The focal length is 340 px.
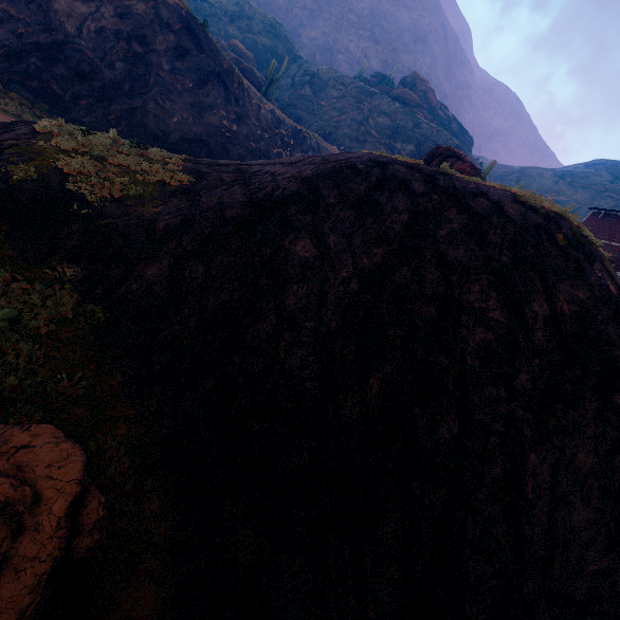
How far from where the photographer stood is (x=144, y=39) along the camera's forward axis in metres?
22.0

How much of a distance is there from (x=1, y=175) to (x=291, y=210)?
730 centimetres

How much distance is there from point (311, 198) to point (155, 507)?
29.3 ft

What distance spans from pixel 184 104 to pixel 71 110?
7050 millimetres

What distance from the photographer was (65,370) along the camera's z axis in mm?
6355

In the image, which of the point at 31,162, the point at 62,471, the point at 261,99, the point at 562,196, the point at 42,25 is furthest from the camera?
the point at 562,196

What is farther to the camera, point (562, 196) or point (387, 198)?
point (562, 196)

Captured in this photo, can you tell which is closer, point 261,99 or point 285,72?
point 261,99

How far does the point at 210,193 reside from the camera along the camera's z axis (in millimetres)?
11013

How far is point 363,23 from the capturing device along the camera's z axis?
7340cm

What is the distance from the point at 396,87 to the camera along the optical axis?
5241cm

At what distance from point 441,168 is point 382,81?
57.6 m

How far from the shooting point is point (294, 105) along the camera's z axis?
49.7 m

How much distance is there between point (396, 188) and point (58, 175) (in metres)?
9.61

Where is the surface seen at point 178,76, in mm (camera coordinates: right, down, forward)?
(-9018, -16053, 23503)

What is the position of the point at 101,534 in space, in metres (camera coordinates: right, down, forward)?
(-2.08, 2.24, 3.39)

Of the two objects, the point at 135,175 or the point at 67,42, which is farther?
the point at 67,42

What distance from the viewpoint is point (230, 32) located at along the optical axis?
2157 inches

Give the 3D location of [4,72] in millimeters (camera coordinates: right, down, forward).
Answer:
(-15784, -12323, 17846)

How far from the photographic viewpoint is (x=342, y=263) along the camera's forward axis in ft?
28.8

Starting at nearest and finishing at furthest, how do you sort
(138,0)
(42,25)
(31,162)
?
(31,162), (42,25), (138,0)

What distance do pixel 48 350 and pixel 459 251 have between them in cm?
928

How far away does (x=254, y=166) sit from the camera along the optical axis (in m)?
14.0
